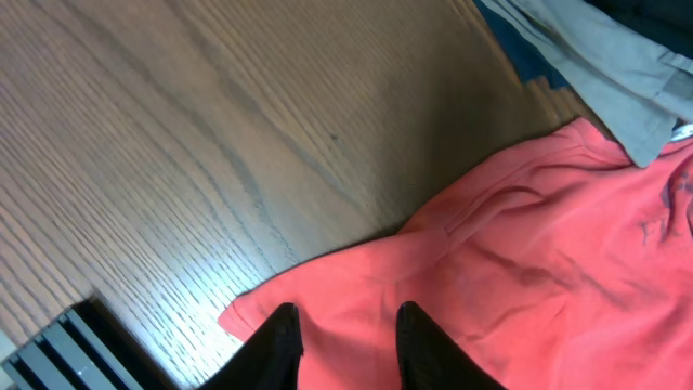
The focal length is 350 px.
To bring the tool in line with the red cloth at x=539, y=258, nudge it right.
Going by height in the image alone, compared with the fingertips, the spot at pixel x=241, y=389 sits lower.
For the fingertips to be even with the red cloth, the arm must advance 7 in.
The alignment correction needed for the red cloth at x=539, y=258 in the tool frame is 7 in right and 4 in down.
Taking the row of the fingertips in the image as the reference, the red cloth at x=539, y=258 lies above it.
